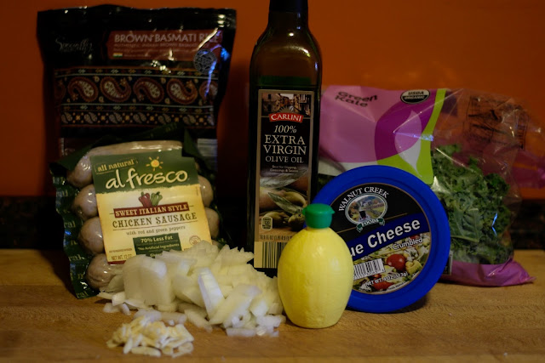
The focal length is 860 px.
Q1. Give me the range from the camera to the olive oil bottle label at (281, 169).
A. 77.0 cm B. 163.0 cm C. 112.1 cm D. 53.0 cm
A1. A

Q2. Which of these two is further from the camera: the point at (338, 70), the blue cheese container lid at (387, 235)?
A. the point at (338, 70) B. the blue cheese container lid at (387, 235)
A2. A

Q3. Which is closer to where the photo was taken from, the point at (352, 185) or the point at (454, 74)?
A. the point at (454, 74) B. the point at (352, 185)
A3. B

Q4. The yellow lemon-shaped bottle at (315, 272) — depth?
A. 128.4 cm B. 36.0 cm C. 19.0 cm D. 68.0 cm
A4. D

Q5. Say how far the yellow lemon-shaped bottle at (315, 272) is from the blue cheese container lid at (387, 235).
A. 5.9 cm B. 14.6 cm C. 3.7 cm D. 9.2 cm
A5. D

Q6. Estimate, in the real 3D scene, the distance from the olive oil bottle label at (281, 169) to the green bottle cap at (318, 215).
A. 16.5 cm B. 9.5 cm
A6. B

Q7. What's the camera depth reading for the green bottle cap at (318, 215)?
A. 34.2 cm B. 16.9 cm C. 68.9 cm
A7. C

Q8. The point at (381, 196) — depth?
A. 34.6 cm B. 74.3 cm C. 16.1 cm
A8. B

